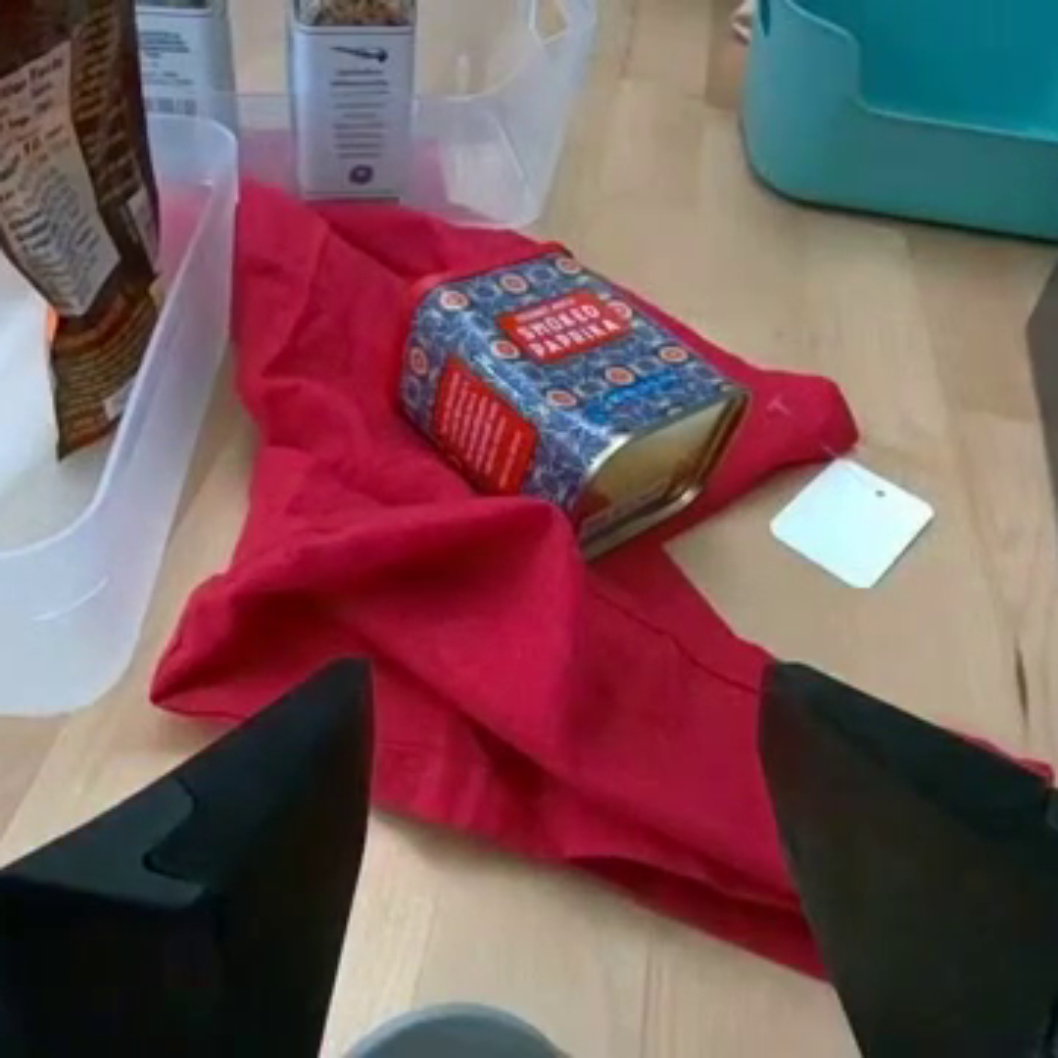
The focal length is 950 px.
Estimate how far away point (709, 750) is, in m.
0.216
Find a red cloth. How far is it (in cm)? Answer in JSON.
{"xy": [568, 677], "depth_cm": 20.1}
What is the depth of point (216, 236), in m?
0.281
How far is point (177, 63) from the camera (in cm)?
32.8
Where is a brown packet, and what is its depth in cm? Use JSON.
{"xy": [45, 89], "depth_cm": 22.9}
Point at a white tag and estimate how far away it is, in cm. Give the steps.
Pixel: (853, 518)
Edges: (805, 491), (899, 551)
Size in the image = √((899 - 805)² + (551 - 491)²) = 112 px
Real size ≈ 3.3 cm
Depth = focal length × real size / size in the image = 950 × 3.3 / 112 = 28.0 cm
